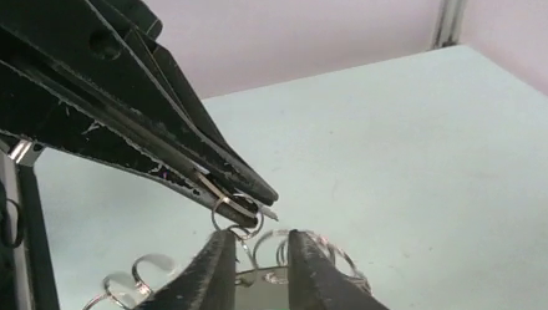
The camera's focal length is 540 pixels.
| camera depth of pixel (x=170, y=44) | 31 inches |
| which nearer pixel (x=324, y=36) vs pixel (x=481, y=265) | pixel (x=481, y=265) |
| camera proximity pixel (x=294, y=136) vs pixel (x=19, y=75) | pixel (x=19, y=75) |
| distance from pixel (x=170, y=44) to pixel (x=294, y=136) | 9 inches |
